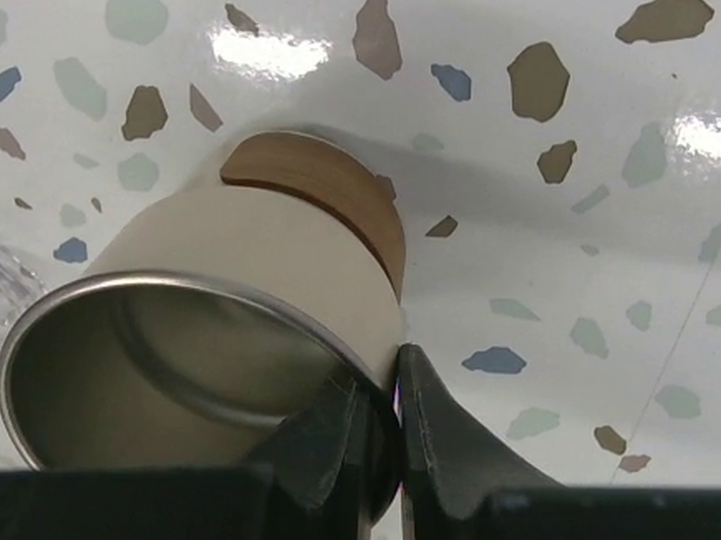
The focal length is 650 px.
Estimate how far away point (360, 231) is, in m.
0.15
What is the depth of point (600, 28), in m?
0.15
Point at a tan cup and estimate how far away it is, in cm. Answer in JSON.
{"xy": [252, 287], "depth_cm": 10.9}
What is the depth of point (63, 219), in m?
0.22
